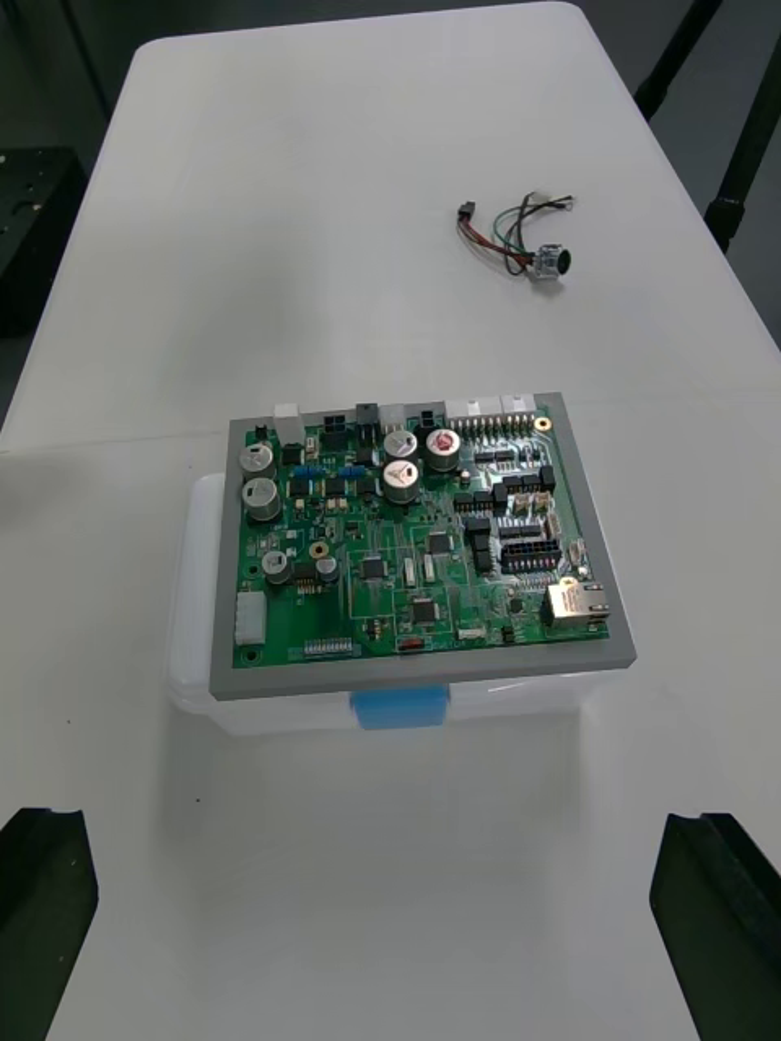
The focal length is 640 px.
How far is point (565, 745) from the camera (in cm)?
40.5
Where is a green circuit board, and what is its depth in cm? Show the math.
Position in the image: (464, 558)
Endpoints: (240, 547), (576, 520)
Apparent size = sqrt((576 - 240)^2 + (547 - 520)^2) = 337 px
Actual size ≈ 16.8 cm
Distance from the camera = focal length * actual size / apparent size = 640 * 16.8 / 337 = 31.9 cm
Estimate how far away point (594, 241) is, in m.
0.683
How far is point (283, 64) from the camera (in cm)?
96.0
